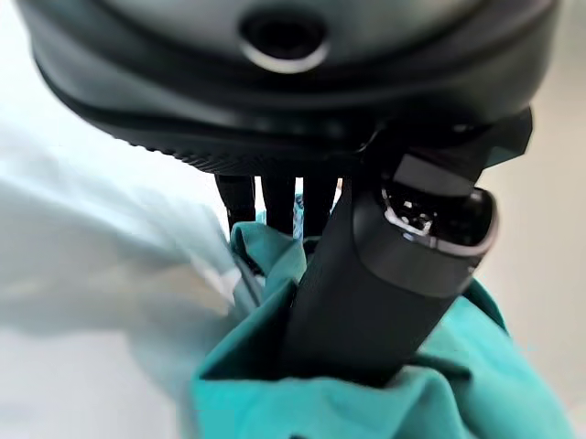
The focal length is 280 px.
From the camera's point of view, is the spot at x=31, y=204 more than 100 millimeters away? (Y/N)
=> Y
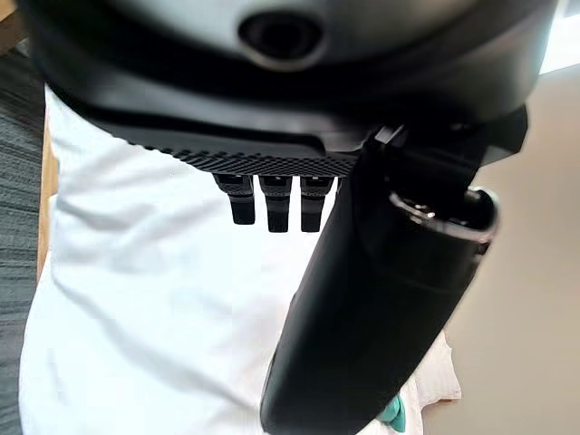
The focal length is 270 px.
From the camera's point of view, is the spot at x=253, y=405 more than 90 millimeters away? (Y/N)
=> Y
